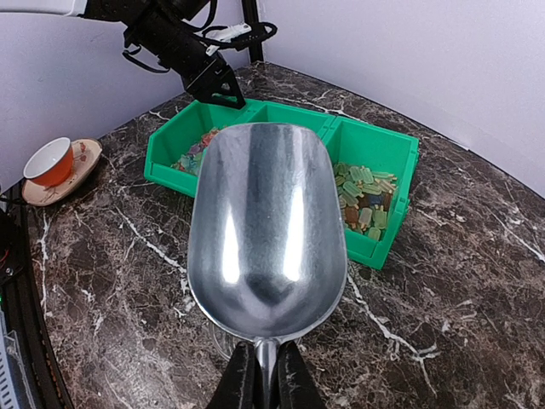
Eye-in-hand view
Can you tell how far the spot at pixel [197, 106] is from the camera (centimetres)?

48.0 cm.

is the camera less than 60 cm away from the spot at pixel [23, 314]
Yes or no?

Yes.

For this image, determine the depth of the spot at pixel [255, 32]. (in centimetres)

36.9 cm.

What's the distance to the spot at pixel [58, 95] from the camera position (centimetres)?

51.7 cm.

